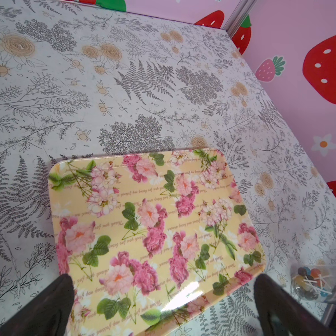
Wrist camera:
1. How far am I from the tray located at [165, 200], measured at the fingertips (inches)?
approx. 7.3 inches
